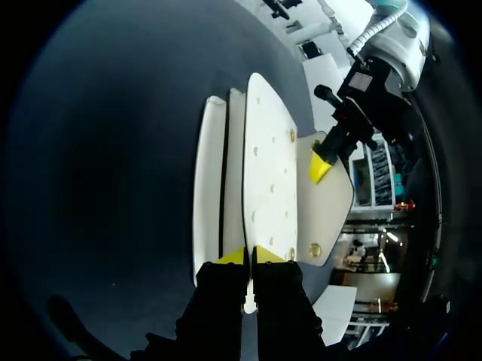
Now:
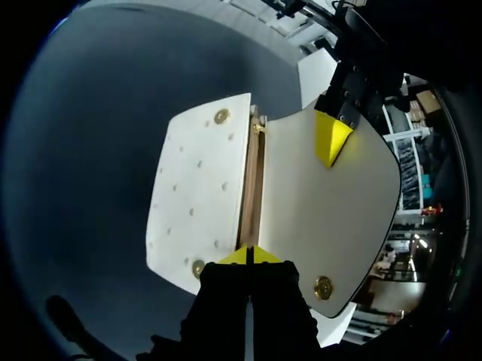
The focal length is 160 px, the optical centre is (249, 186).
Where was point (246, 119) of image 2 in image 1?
moved
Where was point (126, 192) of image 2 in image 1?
[174, 171]
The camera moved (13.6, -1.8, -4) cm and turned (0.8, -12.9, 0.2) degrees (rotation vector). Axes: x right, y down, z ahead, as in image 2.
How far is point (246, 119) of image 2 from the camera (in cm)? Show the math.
Match in image 1: it moved, so can't triangulate
Depth by eye ≈ 12.8 cm
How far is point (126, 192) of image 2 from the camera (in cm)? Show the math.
Match in image 1: (174, 171)
Lens distortion: too large to triangulate
Depth by eye ≈ 17.2 cm
